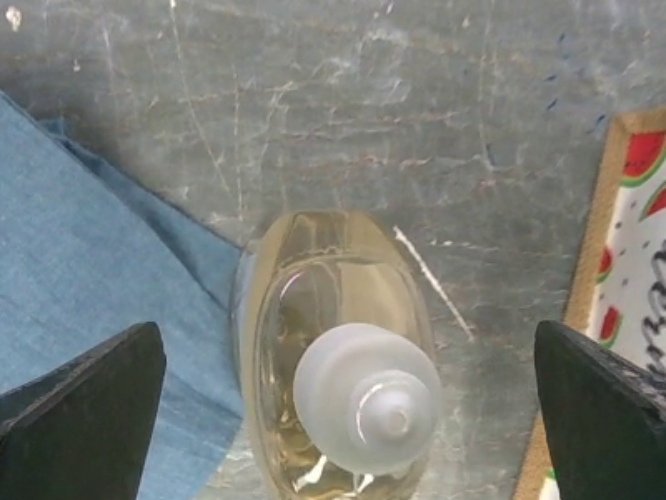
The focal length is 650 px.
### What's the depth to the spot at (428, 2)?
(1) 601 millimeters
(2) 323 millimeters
2

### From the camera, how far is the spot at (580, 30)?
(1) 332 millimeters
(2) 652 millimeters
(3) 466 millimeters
1

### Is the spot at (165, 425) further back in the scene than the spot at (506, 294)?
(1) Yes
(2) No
2

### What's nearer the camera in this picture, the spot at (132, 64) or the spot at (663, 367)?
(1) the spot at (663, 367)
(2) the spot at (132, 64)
1

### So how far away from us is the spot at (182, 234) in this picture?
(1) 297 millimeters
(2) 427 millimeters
1

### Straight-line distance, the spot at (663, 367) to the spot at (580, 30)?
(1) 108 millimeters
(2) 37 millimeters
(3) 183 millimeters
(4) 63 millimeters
3

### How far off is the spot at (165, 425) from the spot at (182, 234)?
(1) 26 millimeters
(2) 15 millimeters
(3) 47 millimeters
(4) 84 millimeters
4

